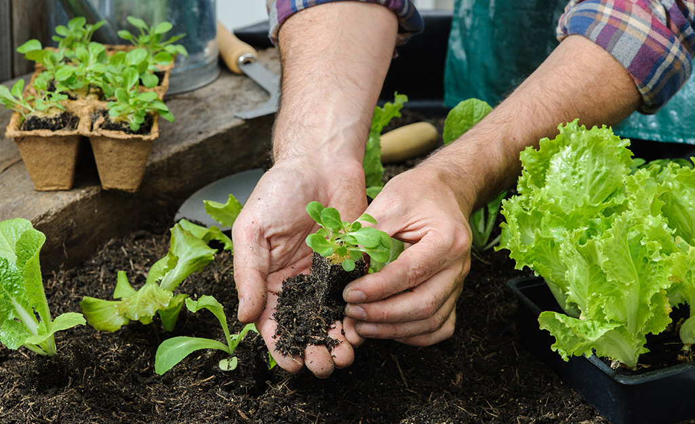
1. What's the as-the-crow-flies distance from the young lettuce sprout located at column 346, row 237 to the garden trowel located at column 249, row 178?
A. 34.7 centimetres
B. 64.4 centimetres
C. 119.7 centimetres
A
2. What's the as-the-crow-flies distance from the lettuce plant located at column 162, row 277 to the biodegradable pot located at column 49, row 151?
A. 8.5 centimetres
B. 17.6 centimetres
B
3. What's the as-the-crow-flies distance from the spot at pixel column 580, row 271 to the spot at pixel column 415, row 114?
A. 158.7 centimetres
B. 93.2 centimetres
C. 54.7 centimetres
C
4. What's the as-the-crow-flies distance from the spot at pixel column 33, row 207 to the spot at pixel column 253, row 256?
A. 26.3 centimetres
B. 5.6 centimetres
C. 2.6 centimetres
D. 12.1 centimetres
A
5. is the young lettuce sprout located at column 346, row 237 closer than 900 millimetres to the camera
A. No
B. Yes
B
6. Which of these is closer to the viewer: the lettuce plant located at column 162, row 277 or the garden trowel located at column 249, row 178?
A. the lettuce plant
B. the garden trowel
A
